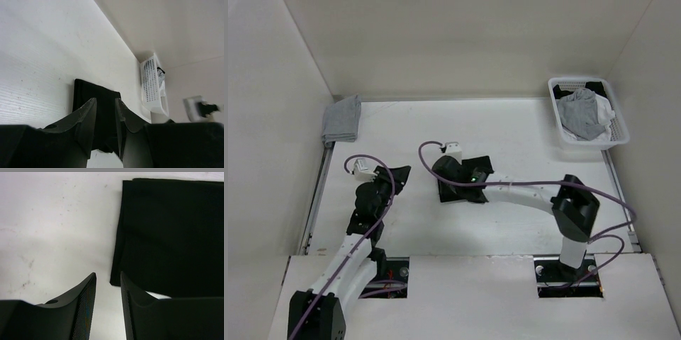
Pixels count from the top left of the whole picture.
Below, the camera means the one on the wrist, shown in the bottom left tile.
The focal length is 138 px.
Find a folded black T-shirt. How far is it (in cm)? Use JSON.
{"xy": [171, 235], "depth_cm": 20.9}
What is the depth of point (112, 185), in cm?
22.3
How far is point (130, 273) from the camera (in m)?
0.23
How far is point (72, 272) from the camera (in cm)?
25.4
